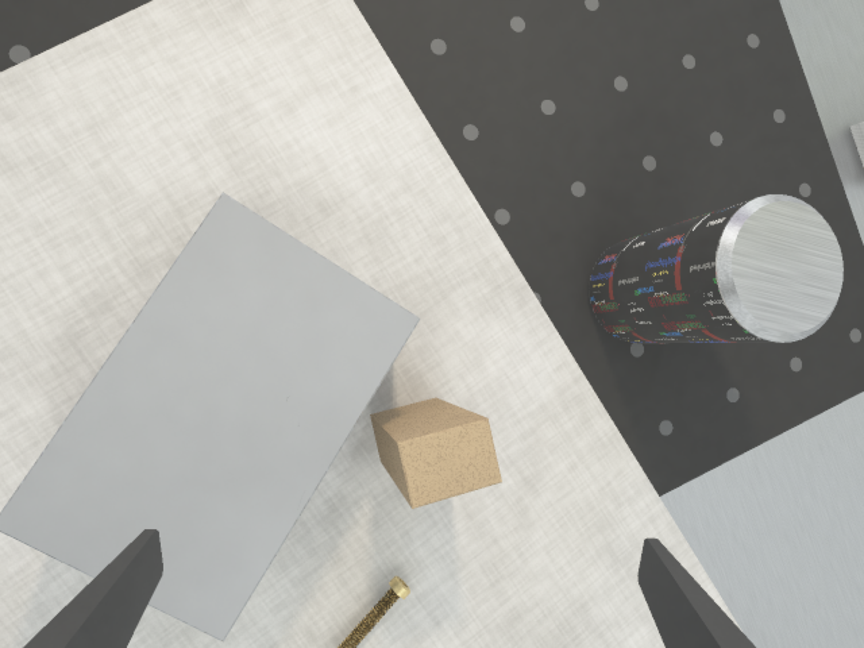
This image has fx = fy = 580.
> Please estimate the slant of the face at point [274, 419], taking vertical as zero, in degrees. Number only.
90
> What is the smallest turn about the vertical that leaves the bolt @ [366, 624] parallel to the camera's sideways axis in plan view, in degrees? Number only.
45
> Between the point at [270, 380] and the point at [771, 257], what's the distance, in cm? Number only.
22.0
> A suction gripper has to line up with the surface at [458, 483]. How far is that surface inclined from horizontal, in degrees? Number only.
0
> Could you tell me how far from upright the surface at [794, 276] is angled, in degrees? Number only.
90
